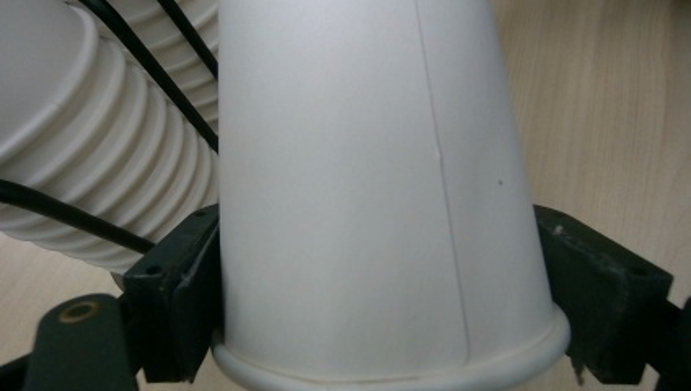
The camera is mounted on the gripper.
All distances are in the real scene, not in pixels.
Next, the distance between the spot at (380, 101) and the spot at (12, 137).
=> 11.4 cm
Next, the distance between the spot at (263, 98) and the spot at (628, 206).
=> 18.3 cm
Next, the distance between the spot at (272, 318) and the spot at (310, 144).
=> 3.1 cm
